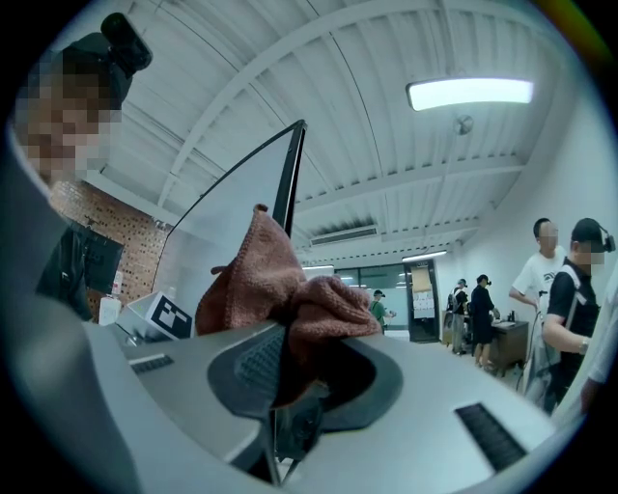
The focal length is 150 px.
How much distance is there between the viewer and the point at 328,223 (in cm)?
283.9

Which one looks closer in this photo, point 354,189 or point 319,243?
point 354,189

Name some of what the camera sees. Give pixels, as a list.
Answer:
- cloth [274,279]

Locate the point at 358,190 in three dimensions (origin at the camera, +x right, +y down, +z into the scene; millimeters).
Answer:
(684, -703, 1759)

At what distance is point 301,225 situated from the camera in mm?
2990

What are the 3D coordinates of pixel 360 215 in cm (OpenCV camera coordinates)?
(98.7, -52.7, 250.4)

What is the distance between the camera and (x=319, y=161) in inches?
60.30

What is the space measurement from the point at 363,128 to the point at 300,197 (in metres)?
1.274

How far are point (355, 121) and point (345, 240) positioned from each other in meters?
1.982

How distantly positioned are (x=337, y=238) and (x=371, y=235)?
63.6cm

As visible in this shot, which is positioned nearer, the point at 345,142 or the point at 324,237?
the point at 345,142

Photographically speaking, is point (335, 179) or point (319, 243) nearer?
point (335, 179)

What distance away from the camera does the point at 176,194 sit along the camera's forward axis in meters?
2.039

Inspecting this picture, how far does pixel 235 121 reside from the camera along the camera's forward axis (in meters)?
1.063

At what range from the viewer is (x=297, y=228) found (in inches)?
122.02

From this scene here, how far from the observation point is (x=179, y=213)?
7.908ft

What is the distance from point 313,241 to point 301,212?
95.8cm

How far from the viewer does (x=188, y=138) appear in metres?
1.048
